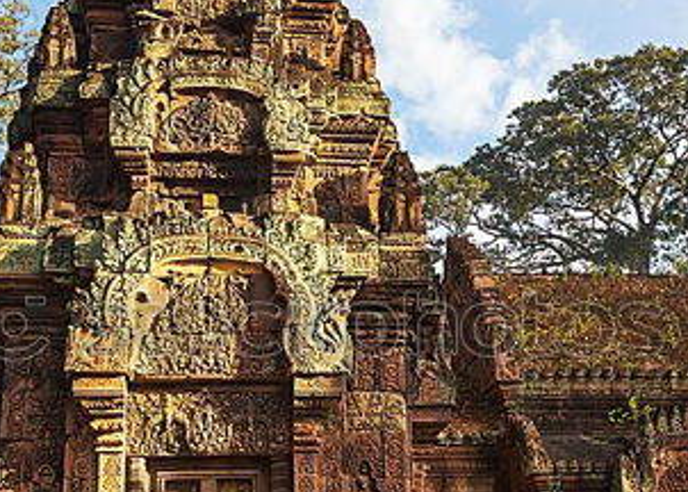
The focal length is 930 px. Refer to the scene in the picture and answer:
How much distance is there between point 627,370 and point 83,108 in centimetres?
1013

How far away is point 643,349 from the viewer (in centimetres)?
1689

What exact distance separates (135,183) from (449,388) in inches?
144

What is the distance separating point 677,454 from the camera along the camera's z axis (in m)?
14.1

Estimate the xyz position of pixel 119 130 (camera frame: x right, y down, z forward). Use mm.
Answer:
(-2181, -1102, 9148)

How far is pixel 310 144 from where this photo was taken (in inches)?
370

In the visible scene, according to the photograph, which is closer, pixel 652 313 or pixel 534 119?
pixel 652 313

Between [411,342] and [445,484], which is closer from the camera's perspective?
[411,342]

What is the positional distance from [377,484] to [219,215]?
2.83 metres

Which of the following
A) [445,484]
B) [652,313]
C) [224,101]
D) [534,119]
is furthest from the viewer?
[534,119]

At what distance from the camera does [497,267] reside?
31620 mm

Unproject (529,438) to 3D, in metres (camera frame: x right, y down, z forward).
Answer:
(2.78, 2.90, 13.92)

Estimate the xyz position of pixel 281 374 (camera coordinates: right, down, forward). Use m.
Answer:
(-0.56, 1.14, 8.17)

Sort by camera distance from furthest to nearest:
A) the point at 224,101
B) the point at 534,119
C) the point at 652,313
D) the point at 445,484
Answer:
the point at 534,119
the point at 652,313
the point at 445,484
the point at 224,101

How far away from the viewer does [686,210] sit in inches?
1233

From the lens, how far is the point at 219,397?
821cm

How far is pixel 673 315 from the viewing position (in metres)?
17.8

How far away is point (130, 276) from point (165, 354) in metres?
0.75

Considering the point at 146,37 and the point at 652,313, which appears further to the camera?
the point at 652,313

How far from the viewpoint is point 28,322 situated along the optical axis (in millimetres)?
8545

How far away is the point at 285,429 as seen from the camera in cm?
812

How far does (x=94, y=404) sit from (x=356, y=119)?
161 inches

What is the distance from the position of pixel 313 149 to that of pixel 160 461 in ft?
11.5
